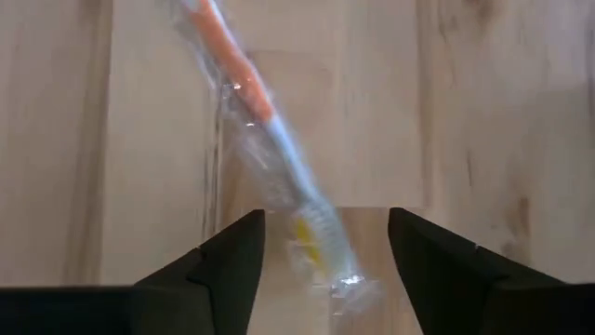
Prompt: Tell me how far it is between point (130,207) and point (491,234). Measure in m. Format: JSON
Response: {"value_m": 0.146}

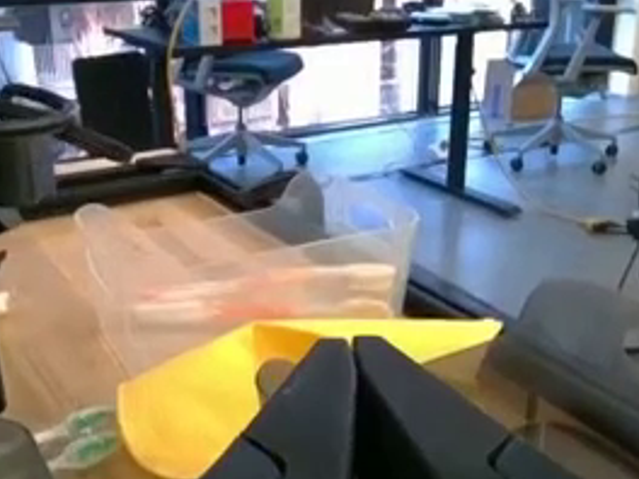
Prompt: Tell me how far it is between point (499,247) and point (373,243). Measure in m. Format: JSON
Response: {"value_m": 2.681}

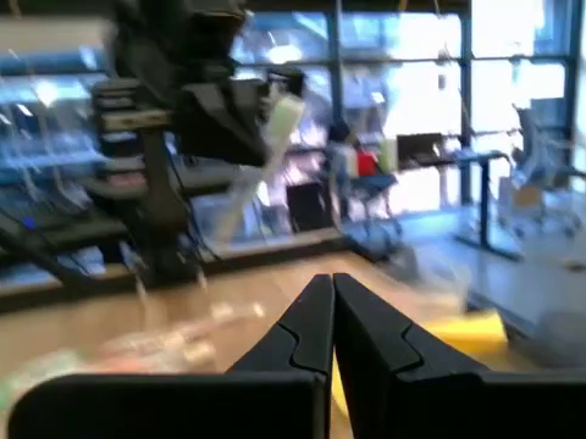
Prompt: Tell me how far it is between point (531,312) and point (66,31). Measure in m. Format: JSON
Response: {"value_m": 3.821}

